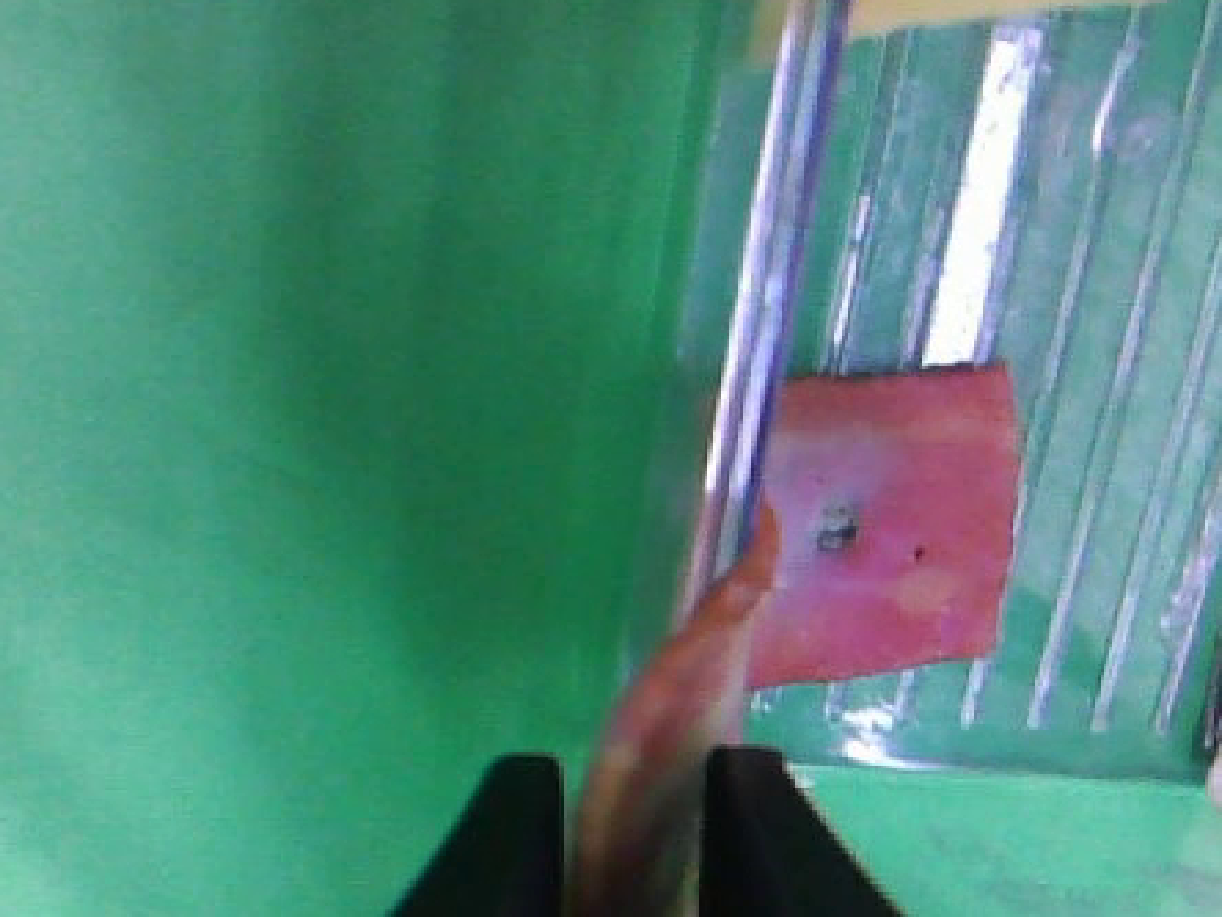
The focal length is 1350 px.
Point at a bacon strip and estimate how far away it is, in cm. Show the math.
Pixel: (887, 524)
Endpoints: (877, 676), (900, 372)
Apparent span = sqrt((900 - 877)^2 + (676 - 372)^2) = 305 px
Real span ≈ 4.5 cm
Depth = focal length * real span / apparent span = 1350 * 4.5 / 305 = 19.9 cm
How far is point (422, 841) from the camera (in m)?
0.19
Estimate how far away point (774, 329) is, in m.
0.13
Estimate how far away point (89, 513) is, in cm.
17.0
